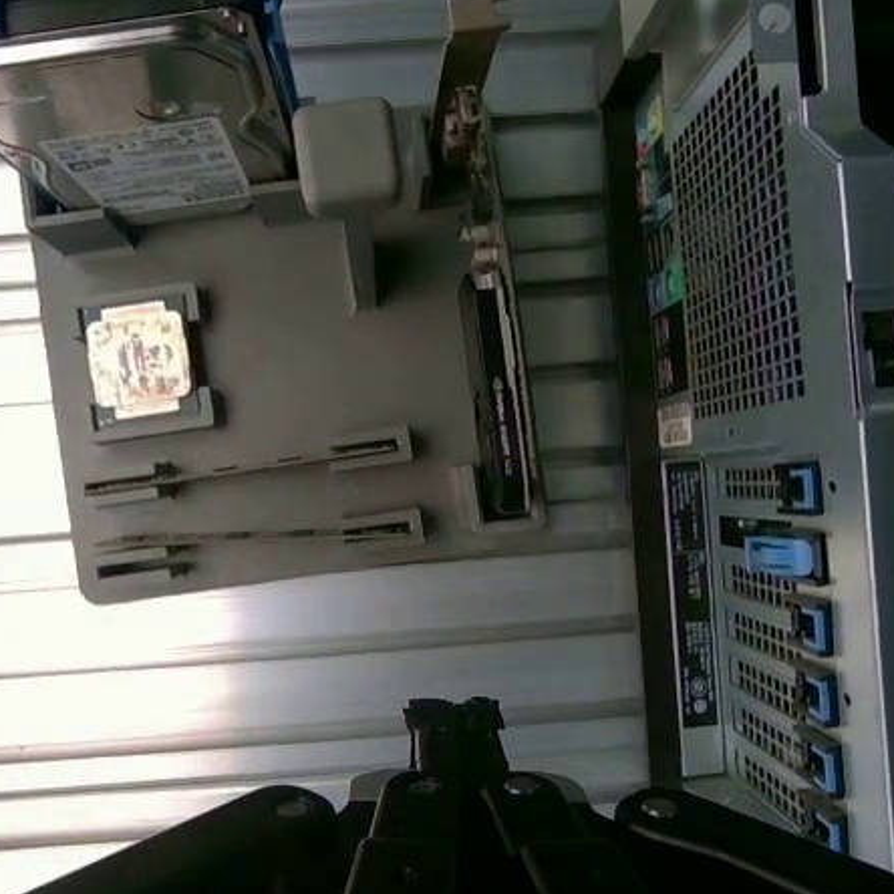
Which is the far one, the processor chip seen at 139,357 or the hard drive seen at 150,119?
processor chip
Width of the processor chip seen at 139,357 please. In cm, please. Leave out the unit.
4.5
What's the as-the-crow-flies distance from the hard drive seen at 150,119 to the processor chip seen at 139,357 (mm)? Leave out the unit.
113
